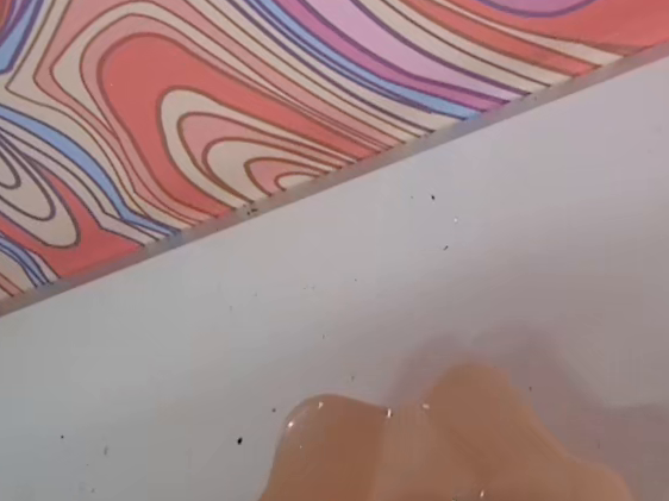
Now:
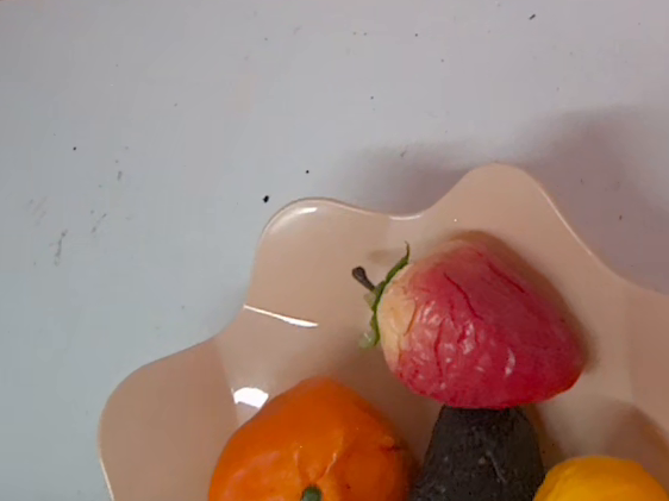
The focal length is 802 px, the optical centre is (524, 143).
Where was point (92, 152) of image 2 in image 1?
[78, 438]
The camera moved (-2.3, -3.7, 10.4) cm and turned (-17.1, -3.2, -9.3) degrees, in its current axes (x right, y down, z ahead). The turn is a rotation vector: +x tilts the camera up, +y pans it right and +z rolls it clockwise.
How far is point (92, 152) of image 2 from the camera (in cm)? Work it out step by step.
Match in image 1: (78, 438)
Lens distortion: small, but non-square pixels can throw off triangulation
Depth by eye: about 50.4 cm
